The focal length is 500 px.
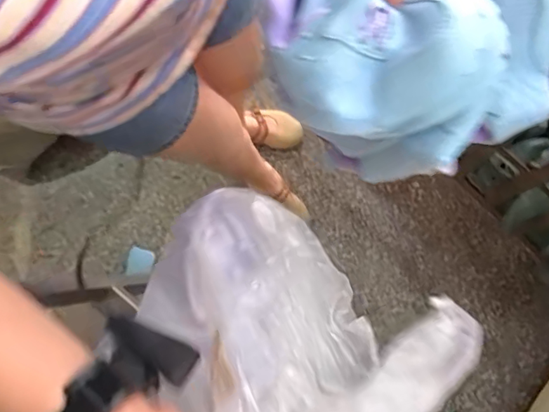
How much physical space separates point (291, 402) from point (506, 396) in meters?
0.929

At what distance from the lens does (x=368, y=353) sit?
0.509 m

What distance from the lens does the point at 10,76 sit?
0.263m

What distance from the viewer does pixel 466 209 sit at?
3.871 ft

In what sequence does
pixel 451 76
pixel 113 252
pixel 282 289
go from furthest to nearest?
1. pixel 113 252
2. pixel 282 289
3. pixel 451 76

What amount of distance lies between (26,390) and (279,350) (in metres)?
0.180

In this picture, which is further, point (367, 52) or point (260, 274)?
point (260, 274)

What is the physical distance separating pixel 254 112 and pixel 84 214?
492 millimetres

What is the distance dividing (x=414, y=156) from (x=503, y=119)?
0.279 ft

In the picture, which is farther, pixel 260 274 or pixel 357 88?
pixel 260 274

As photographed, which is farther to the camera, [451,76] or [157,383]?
[157,383]

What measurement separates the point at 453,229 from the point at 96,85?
93.9cm

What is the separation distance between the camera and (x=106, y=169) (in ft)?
4.369

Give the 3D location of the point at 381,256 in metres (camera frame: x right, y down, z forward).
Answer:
(0.269, 0.122, 1.202)

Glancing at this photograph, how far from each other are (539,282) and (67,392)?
3.624ft

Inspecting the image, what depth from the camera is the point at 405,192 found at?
120.9 centimetres

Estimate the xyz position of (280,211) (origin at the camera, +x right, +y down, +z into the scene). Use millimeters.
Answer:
(10, 4, 535)

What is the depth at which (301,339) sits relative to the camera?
46.1cm

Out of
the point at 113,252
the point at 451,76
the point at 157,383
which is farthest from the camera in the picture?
the point at 113,252

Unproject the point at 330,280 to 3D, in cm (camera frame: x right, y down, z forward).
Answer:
(6.3, 7.7, 52.9)

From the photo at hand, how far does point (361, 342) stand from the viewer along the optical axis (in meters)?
0.518

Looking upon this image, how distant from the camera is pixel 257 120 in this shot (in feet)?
4.030

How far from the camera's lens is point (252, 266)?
475 millimetres
